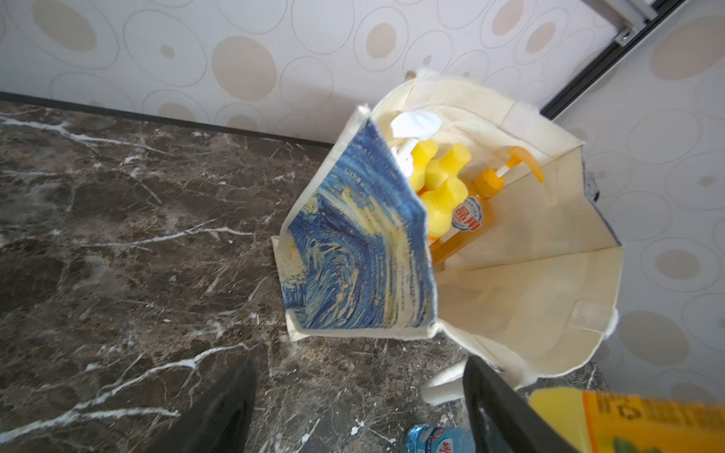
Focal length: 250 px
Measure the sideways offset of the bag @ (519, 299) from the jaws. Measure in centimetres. Approximately 21.4 cm right.
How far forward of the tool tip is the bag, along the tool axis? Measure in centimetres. Approx. 19.8 cm.
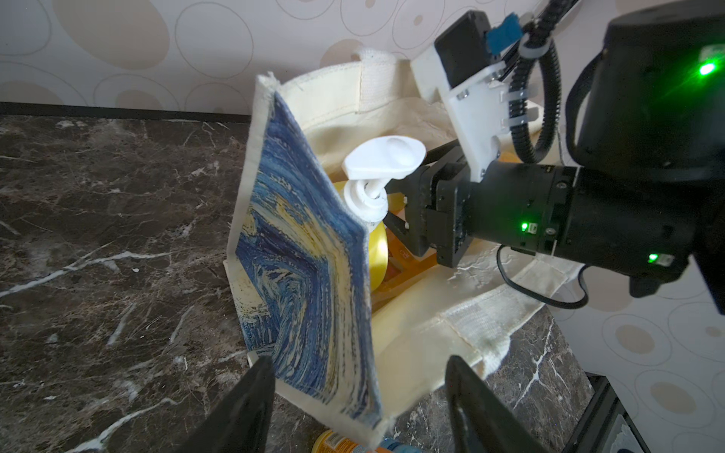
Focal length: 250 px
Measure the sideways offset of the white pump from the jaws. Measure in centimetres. Approximately 1.4 cm right.
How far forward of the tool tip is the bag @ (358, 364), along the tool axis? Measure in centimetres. Approx. 0.5 cm.
